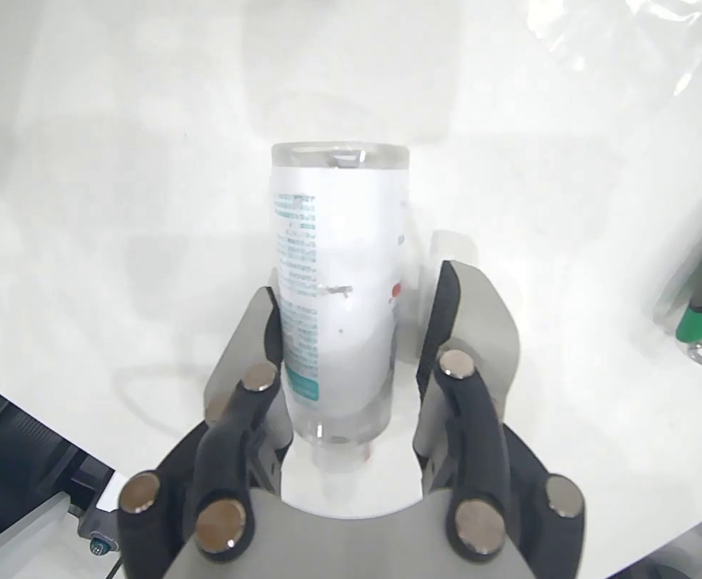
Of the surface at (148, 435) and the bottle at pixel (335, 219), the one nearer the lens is the bottle at pixel (335, 219).
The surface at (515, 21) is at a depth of 0.09 m.
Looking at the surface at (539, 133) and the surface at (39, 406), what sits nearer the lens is the surface at (539, 133).
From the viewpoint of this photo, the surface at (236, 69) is 0.11 m away.
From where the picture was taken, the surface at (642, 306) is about 0.12 m away.
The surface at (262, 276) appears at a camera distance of 0.14 m.
